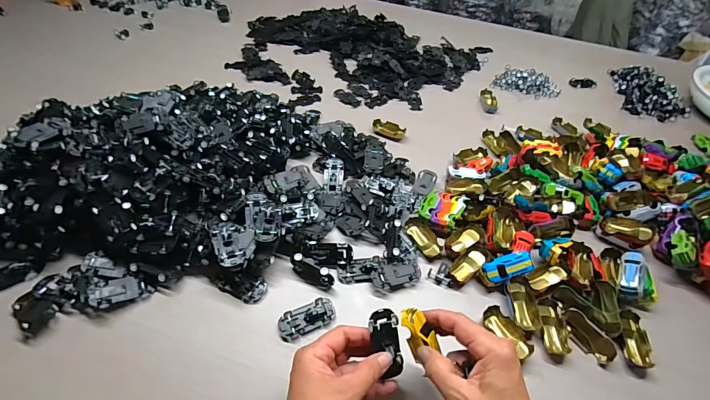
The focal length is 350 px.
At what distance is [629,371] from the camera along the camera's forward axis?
39.4 cm

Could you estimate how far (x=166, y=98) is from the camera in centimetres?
57.3

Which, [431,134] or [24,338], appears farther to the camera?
[431,134]

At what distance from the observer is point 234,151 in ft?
1.760

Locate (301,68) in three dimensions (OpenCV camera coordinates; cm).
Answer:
(-11.8, -29.5, 79.6)

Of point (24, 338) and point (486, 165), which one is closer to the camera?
point (24, 338)

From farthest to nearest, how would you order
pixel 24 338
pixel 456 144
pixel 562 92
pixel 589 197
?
pixel 562 92 → pixel 456 144 → pixel 589 197 → pixel 24 338

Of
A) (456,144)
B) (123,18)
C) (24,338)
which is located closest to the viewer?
(24,338)

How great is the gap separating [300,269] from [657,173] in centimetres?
59.9

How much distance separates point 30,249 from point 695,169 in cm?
97.6

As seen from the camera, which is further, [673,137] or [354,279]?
[673,137]

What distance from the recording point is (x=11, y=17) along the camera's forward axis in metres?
0.938

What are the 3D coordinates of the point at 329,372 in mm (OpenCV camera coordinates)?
(-21, 153, 323)

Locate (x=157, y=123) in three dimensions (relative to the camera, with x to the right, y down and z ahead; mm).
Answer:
(-265, -105, 495)

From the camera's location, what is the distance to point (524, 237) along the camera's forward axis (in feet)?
1.568

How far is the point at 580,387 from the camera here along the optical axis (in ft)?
1.272

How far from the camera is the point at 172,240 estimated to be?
0.450 meters

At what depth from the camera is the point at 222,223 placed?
46.1cm

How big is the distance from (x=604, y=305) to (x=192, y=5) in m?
1.195

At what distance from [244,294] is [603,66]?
98.1 cm

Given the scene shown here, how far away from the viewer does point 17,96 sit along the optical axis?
73.3cm

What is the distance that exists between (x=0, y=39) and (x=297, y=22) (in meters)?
0.670

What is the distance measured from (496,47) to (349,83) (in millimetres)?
438
